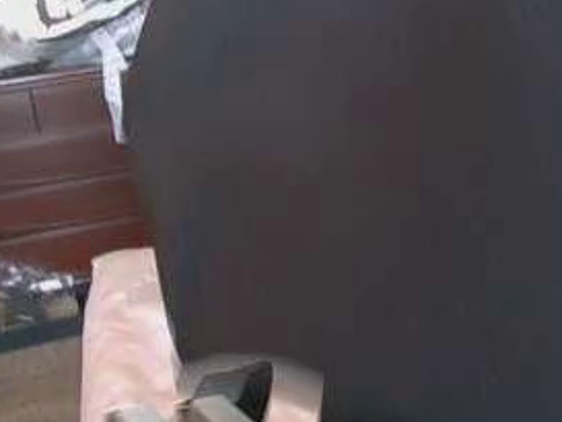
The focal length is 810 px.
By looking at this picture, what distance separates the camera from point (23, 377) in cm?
268.8

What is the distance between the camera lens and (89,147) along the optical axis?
3107 millimetres

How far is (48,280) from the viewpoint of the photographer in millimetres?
3168

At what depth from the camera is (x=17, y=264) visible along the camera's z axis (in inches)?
124.76

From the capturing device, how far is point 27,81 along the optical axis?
301.2 cm

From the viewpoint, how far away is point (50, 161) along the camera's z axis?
309.5 centimetres

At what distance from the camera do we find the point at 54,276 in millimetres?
3180

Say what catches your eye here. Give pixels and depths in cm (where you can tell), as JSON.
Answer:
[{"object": "dark dresser", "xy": [40, 176], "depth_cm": 310.3}, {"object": "clothes", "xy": [552, 101]}]

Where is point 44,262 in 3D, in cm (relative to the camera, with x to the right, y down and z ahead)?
(-87.1, 19.2, 318.9)

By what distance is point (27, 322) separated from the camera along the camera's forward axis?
2963 mm
